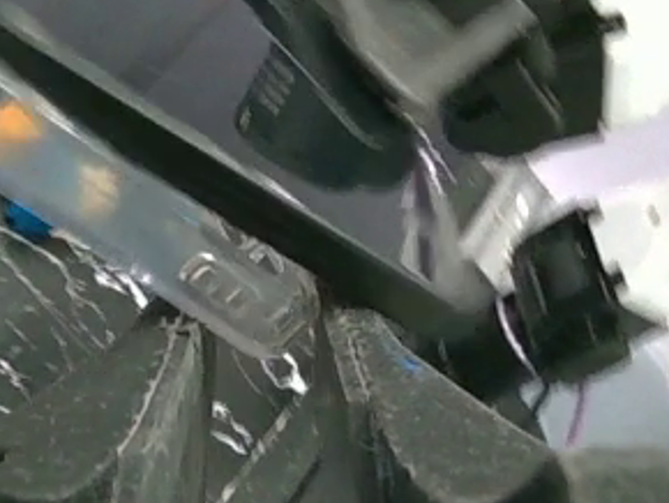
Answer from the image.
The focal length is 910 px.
How far does the camera sit from the surface at x=56, y=421?
Roughly 8.3 cm from the viewpoint.
Tell me if the surface at x=497, y=365 is beyond 31 cm from the camera. (Y/N)
Y
In terms of distance from the camera, by what margin does the surface at x=663, y=118 exceed the surface at x=414, y=95?
The surface at x=663, y=118 sits 62.5 cm further back.
Which is nearer to the camera, would you say: the surface at x=446, y=462 or the surface at x=354, y=102?
The surface at x=446, y=462 sits closer.
If I'm looking through this camera, how far away is the surface at x=5, y=259?
About 41.7 cm from the camera.
Tell me the distance between the surface at x=5, y=259 and the surface at x=354, y=102.
Around 29.7 cm.
If you measured straight from the surface at x=414, y=95 to the surface at x=663, y=118 with a ruler, what would you get?
68.6 cm
